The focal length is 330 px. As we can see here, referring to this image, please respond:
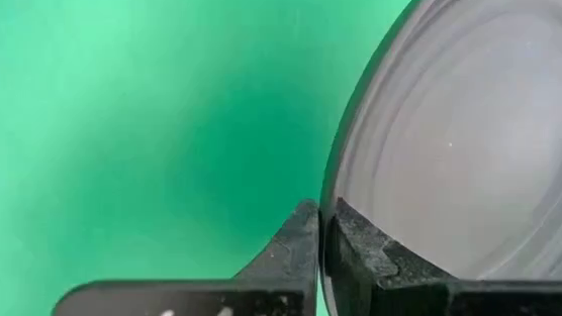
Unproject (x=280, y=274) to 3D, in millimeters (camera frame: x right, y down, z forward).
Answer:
(0, 22, 61)

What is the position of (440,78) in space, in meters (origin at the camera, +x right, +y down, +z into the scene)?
(0.061, -0.031, 0.123)

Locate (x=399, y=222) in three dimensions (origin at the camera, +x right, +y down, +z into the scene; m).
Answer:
(0.050, 0.027, 0.136)

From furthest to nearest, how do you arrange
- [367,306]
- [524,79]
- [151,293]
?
[524,79], [367,306], [151,293]

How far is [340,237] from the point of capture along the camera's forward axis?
0.081 meters

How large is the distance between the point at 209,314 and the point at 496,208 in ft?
0.545

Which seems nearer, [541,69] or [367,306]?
[367,306]

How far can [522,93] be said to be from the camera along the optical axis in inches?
5.50

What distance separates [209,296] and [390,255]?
0.144 ft

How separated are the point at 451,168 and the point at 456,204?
0.019m

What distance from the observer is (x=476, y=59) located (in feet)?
0.413

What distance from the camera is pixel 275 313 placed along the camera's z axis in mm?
34

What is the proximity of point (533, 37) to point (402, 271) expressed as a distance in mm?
130

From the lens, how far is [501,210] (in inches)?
6.21

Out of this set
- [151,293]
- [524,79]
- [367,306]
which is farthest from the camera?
[524,79]

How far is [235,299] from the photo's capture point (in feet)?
0.113

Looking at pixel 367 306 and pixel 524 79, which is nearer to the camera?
pixel 367 306

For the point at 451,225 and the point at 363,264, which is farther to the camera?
the point at 451,225

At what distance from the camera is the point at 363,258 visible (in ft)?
0.216

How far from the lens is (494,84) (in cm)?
13.3

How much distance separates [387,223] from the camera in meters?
0.134

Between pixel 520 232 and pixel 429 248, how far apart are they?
0.205 ft

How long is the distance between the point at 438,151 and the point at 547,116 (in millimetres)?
65
